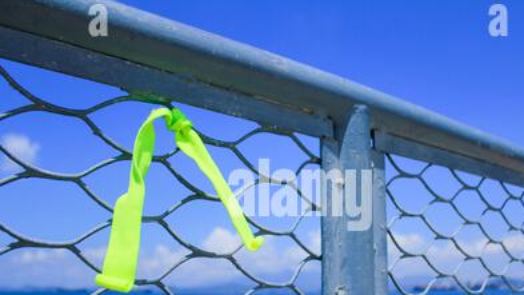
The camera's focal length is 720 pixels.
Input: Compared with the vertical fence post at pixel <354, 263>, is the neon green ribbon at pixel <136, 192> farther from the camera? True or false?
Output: false
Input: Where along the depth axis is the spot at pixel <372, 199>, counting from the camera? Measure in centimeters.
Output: 84.9 cm
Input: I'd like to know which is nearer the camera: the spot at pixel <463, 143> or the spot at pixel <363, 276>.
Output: the spot at pixel <363, 276>
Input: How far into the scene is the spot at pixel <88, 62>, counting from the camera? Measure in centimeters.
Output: 68.3 cm
